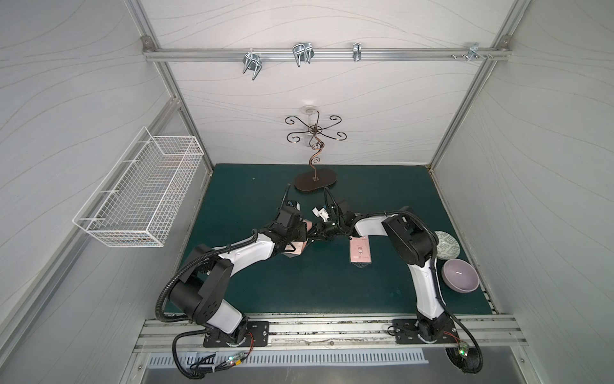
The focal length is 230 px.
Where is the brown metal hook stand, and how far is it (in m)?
(312, 181), 1.159 m
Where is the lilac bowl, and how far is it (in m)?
(454, 274), 0.857 m
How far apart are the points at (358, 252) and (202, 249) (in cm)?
61.9
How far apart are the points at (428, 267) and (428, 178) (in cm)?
73.3
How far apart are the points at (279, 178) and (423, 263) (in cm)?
78.6
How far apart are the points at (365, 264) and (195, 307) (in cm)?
62.6
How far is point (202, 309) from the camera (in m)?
0.433
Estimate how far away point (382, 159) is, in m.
1.224
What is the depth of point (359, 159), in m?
1.229
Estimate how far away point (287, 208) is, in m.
0.736
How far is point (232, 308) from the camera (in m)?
0.596
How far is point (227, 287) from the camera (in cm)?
47.6
